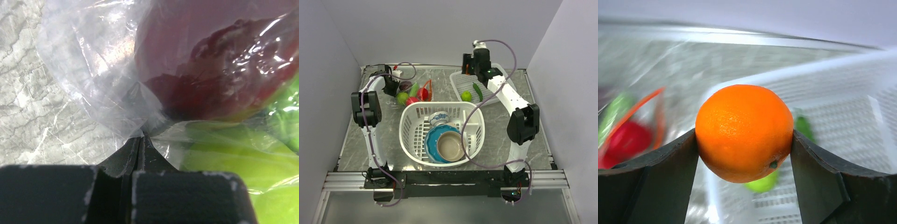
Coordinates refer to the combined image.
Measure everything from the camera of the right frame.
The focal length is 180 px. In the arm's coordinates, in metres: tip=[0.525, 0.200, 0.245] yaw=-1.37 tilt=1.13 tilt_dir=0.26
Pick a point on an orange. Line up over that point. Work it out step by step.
Orange: pixel (742, 116)
Going straight down, the gripper lands at: (744, 133)
Error right in the picture: about 0.005 m
Error up in the picture: about 0.007 m
Picture right, in the arm's axes = (cos(yaw), sin(yaw)) = (cos(-1.37), sin(-1.37)) = (0.199, -0.980)
Picture up, in the arm's axes = (-sin(yaw), cos(yaw)) = (0.980, 0.199)
Move = error right * picture right + error up * picture up = 0.005 * (0.199, -0.980) + 0.007 * (0.980, 0.199) = (0.008, -0.004) m
Target = tip + move = (0.525, 0.200) + (0.008, -0.004) = (0.533, 0.196) m
Length of the move = sqrt(0.008^2 + (-0.004)^2) = 0.009 m
Lined up to begin with (within 0.02 m)? 0.009 < 0.02, so yes
